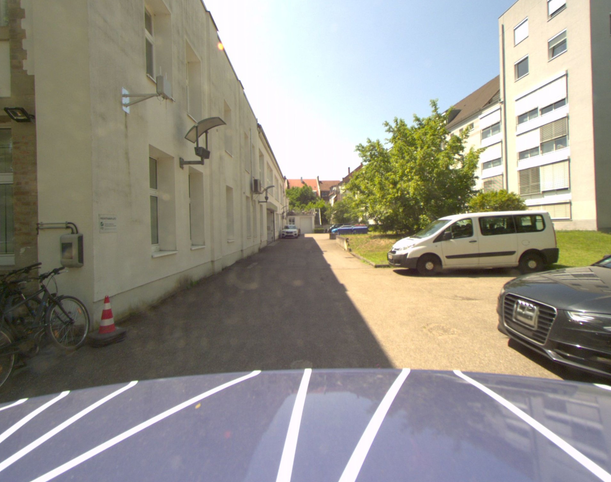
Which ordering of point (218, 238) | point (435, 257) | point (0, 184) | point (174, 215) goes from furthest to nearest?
point (218, 238) → point (435, 257) → point (174, 215) → point (0, 184)

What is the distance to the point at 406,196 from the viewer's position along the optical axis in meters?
17.2

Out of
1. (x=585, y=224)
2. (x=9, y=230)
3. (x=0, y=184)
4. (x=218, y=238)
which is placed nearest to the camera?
(x=0, y=184)

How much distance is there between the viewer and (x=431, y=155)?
16433 mm

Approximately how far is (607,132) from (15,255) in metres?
28.9

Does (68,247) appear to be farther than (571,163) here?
No

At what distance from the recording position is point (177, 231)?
7.16 metres

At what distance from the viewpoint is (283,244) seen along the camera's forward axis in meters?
27.2

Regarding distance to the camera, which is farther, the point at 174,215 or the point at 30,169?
the point at 174,215

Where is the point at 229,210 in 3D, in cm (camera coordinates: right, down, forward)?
(-332, -134, 1261)

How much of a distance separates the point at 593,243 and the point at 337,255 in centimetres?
1329

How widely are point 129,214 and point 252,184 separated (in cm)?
1218

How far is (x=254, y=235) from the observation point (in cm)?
1740

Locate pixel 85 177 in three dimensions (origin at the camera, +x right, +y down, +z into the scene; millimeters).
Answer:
(-3194, -927, 4185)

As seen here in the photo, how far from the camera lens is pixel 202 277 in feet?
29.0

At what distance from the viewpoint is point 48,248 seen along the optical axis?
4.19 meters

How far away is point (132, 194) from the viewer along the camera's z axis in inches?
208

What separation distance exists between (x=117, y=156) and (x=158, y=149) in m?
1.44

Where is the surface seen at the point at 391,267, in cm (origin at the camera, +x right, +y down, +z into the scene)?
(281, 83, 948)

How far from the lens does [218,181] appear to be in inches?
400

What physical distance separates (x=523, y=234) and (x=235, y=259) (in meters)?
10.7

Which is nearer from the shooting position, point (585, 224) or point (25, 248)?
point (25, 248)

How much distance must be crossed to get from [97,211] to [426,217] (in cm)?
1553
